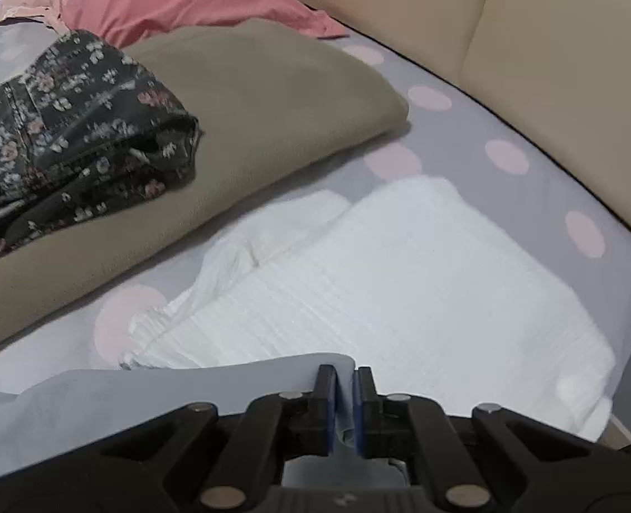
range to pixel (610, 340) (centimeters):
38.1
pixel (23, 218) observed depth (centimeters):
28.6
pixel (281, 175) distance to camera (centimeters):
39.4
